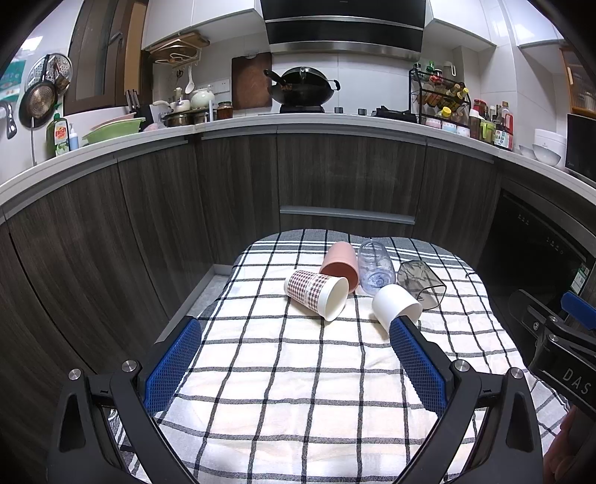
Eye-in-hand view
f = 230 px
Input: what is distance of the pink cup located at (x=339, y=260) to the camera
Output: 38.6 cm
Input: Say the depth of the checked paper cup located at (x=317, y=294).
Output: 33.9 cm
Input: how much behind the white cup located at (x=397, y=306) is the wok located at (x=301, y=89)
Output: 52.9 cm
